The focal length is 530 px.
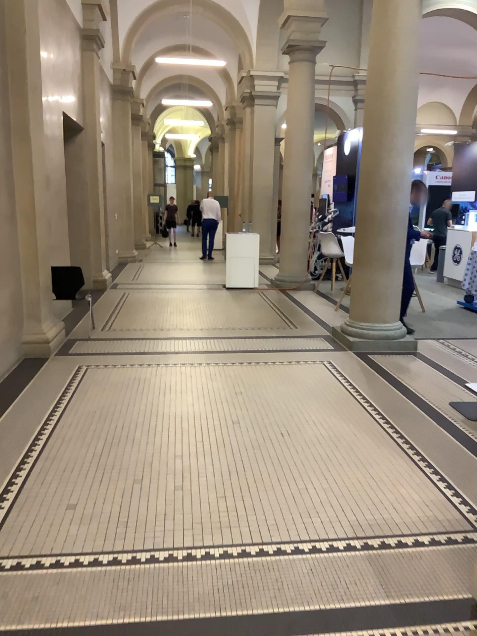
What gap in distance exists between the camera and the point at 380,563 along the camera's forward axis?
2275mm

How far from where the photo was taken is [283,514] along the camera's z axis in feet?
8.63

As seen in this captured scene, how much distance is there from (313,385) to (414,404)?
838 mm

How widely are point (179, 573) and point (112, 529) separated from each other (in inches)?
17.7

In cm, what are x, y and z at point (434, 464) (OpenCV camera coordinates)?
(117, 91, 314)

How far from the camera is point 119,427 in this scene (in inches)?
141

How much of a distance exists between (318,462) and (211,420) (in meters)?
0.89

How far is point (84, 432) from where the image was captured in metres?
3.49

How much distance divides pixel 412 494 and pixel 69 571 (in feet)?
5.72

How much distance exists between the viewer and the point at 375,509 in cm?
268

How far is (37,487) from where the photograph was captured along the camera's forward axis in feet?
9.29

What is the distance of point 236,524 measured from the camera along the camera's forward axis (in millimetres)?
2541

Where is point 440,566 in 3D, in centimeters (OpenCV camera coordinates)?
(86, 109, 227)

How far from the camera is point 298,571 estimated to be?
2229mm

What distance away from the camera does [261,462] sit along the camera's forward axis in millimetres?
3141

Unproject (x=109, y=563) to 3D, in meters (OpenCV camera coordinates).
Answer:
(-0.54, 1.07, 2.25)
